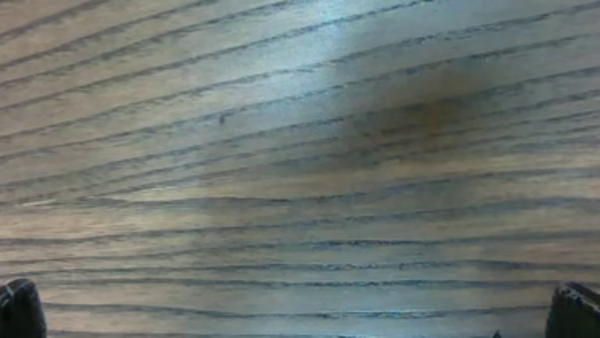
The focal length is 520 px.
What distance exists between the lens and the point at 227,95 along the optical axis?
5.97 inches

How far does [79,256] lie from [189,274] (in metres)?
0.04

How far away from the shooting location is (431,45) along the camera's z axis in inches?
5.47

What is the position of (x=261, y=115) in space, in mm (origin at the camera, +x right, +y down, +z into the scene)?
(-11, -16, 151)

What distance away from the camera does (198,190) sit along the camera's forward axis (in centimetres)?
15.9

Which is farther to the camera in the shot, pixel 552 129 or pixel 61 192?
pixel 61 192

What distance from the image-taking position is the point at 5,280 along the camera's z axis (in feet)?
0.58

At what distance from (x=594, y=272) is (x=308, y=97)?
0.09 meters

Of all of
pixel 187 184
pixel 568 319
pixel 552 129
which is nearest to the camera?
pixel 568 319

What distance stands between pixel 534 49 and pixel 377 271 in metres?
0.07

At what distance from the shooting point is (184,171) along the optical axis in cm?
15.9

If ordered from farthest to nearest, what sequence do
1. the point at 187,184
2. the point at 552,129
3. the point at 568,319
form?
the point at 187,184, the point at 552,129, the point at 568,319

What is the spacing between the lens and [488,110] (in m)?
0.14

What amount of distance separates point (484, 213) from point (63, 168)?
12.9 cm

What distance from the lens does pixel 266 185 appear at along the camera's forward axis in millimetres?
155

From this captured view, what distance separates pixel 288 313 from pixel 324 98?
66 mm

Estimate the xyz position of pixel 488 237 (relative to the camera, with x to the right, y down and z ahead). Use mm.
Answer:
(52, 19, 147)

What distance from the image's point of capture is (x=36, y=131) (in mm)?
165

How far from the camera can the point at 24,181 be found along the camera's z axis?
0.555 ft

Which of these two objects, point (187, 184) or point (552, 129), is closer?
point (552, 129)

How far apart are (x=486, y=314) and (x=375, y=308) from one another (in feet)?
0.10

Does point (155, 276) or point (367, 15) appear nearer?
point (367, 15)

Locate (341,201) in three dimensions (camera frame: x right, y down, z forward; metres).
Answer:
(0.012, 0.009, 0.152)
